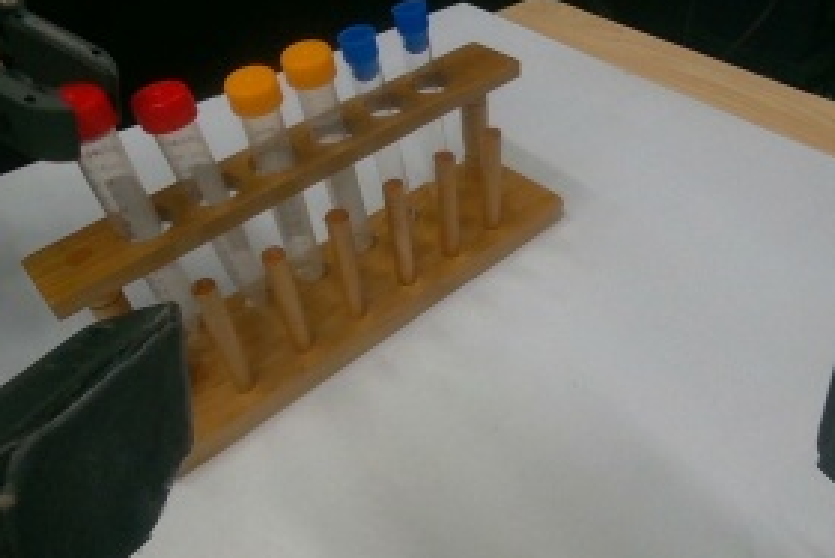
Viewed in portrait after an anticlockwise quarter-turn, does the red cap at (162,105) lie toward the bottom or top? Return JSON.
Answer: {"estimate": "bottom"}
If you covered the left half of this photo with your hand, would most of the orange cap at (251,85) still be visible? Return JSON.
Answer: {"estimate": "no"}
